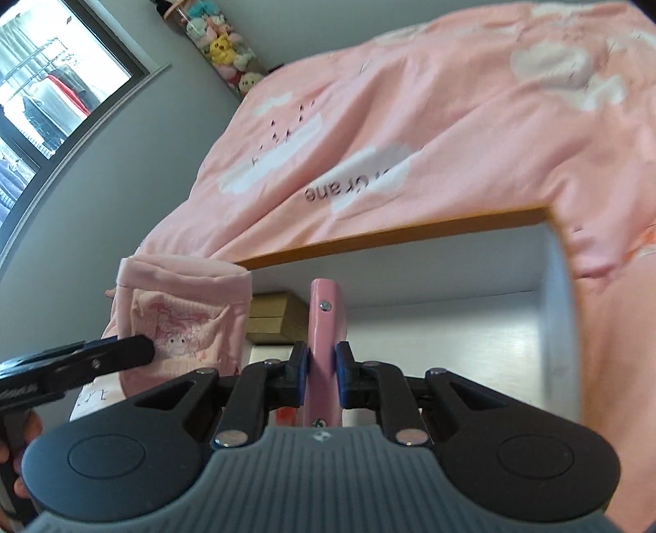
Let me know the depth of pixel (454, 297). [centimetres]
26.1
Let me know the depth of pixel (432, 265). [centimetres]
22.5
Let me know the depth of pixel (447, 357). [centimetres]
24.5
